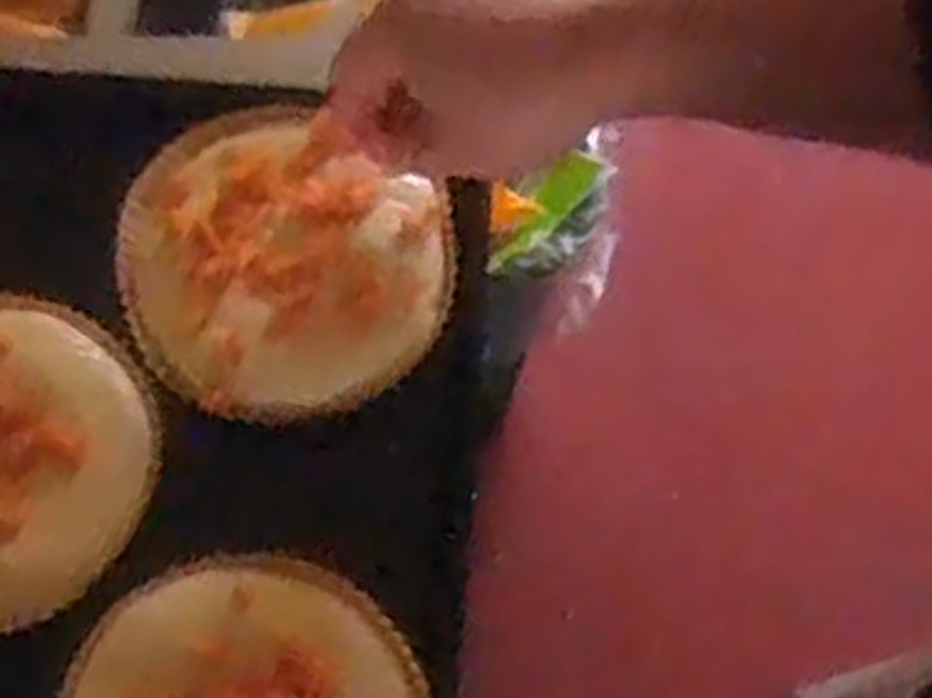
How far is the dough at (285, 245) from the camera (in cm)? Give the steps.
Edges: (114, 263), (455, 263)
Actual span ≈ 15.2 cm
Apparent span = 455 - 114 = 341 px
Focal length ≈ 1410 px
Depth = focal length × actual span / apparent span = 1410 × 15.2 / 341 = 62.9 cm
